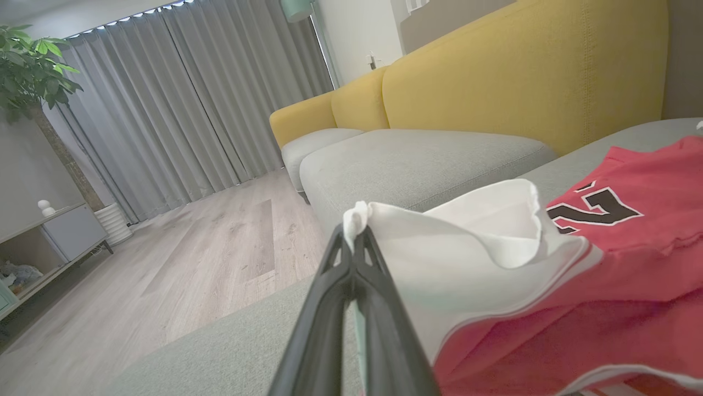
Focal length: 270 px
the wooden floor seen at (165, 264) z distance from camera (cm): 164
farther from camera (the surface at (224, 229) vs the surface at (407, 135)): surface at (224, 229)
real distance the surface at (93, 234) to the wooden floor seen at (165, 264) (cm): 104
the surface at (318, 82) distance from viewpoint (cm): 331
